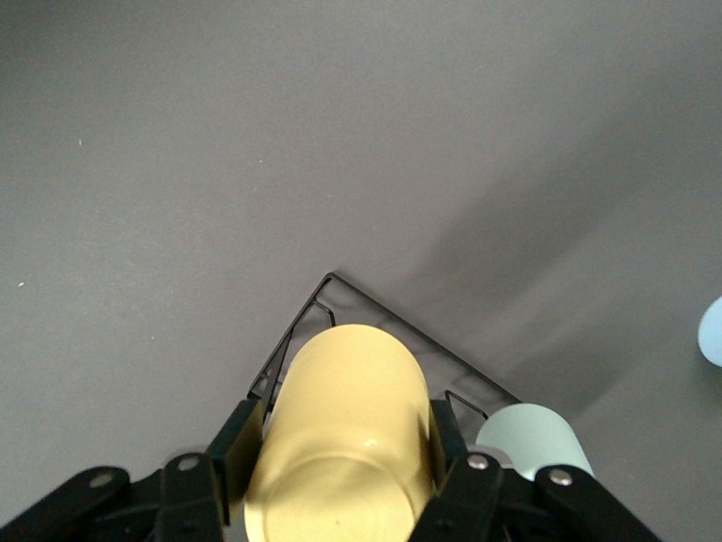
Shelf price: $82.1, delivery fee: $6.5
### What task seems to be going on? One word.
Grasping

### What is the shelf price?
The shelf price is $82.1.

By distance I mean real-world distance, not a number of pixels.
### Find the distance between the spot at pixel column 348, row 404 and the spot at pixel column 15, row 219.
I'd say 35.3 centimeters.

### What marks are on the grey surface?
It has a few tiny white specks scattered on it.

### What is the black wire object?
It looks like a wire rack or holder.

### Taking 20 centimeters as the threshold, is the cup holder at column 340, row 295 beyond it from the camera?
yes

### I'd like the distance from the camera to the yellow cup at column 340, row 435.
The depth is 12.1 centimeters.

